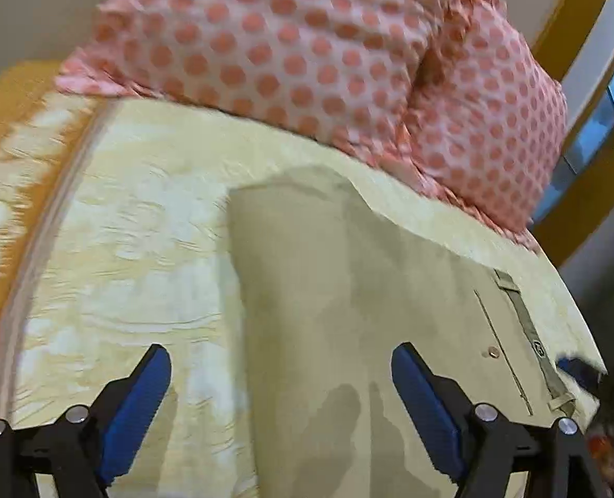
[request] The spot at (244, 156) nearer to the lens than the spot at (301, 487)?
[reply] no
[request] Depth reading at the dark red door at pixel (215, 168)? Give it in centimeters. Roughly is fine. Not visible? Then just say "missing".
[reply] missing
